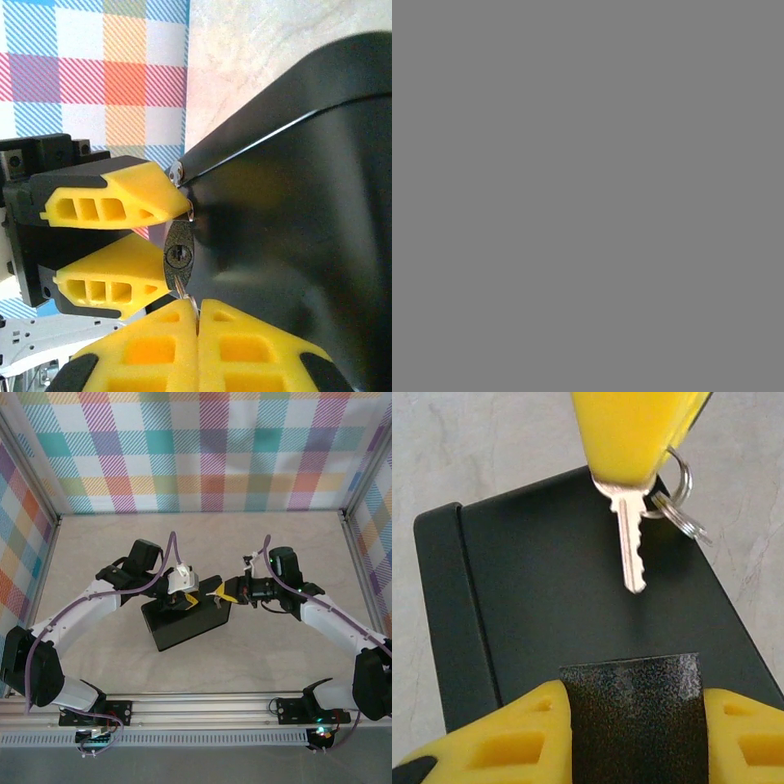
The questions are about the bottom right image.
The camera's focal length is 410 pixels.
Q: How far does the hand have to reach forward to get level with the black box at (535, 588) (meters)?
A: Around 0.037 m forward.
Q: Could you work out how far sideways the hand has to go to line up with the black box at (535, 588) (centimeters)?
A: 3.1 cm left, approximately.
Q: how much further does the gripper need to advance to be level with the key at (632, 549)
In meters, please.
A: 0.021 m or so.
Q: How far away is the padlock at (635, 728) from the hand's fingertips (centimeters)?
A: Approximately 1.1 cm.
